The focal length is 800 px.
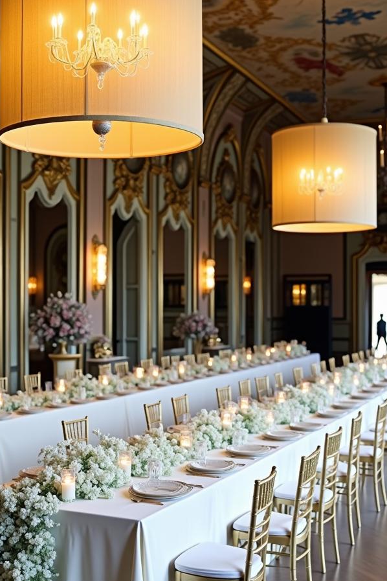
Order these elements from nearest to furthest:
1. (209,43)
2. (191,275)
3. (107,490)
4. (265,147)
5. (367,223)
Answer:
(107,490), (367,223), (209,43), (191,275), (265,147)

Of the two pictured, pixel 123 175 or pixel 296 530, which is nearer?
pixel 296 530

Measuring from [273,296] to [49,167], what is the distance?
11.9 m

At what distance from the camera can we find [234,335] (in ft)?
64.0

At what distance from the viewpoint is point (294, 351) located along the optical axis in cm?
1615

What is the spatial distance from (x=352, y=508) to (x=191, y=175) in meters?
10.7

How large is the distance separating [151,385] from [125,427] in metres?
1.25

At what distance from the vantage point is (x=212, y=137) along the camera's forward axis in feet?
58.7

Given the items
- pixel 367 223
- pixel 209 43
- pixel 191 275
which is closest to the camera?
pixel 367 223

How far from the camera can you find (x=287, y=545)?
16.9 ft

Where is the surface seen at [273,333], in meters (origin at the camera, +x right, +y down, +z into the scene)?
(2.24, 1.22, 22.68)

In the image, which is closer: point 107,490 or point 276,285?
point 107,490

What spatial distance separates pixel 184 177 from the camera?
55.9 ft

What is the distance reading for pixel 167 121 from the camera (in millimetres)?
4099

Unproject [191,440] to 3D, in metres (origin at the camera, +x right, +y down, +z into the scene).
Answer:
(-0.01, 1.06, 5.69)

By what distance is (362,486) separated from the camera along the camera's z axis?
838 cm

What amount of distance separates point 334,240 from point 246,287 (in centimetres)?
336

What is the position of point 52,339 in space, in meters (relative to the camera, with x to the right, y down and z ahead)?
(-2.09, 0.72, 11.83)

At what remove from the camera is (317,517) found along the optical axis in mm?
5914

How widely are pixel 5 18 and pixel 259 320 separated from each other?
17588mm

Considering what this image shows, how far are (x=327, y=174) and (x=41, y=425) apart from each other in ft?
12.9

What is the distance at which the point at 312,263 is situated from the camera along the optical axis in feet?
77.8

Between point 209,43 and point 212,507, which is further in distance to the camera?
point 209,43
